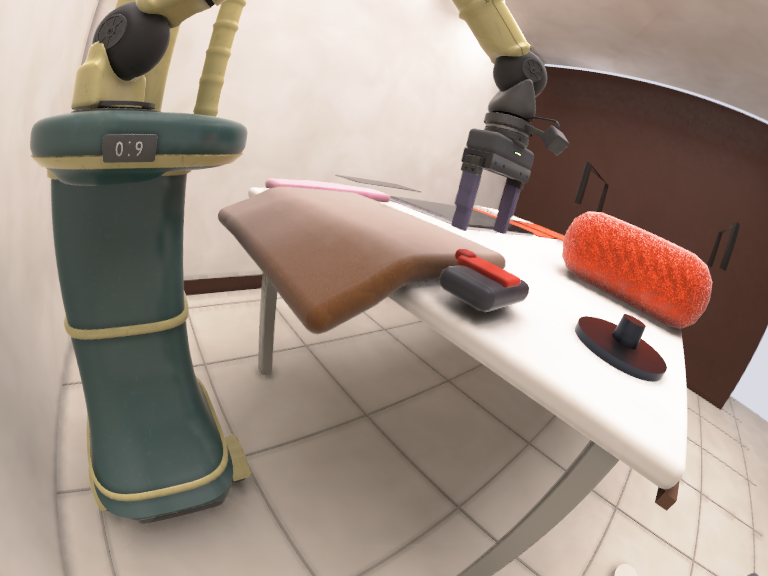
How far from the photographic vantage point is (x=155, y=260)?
474 mm

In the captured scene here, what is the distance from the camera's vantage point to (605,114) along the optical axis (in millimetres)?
2239

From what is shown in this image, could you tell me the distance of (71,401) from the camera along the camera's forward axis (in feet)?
2.48

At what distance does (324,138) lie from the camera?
1805 mm

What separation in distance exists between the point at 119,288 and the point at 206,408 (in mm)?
357

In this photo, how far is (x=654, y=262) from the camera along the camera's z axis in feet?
2.02

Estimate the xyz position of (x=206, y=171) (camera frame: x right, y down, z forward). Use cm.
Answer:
(-92.8, -60.9, 146.3)

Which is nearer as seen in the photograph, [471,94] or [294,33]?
[294,33]

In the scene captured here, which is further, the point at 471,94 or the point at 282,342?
the point at 471,94

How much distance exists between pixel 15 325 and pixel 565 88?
4.03m

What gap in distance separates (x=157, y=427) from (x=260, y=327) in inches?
26.84

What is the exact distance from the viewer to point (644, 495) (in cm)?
90.3

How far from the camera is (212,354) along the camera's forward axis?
1.28 meters

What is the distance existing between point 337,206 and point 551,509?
0.71m

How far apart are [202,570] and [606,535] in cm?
128.9

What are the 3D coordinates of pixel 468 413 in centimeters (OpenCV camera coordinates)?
(36.9, 54.8, 132.6)

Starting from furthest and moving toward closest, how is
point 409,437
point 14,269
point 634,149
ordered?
point 634,149 → point 409,437 → point 14,269

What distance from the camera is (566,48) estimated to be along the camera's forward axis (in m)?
2.21

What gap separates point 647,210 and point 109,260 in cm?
326.6

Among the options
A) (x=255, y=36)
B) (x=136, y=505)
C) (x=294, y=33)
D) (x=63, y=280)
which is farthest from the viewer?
(x=294, y=33)

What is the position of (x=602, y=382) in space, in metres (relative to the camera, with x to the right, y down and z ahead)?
(0.268, 0.116, 0.328)

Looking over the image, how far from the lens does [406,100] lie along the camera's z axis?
202.0cm

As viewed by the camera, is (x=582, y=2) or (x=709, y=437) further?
(x=582, y=2)
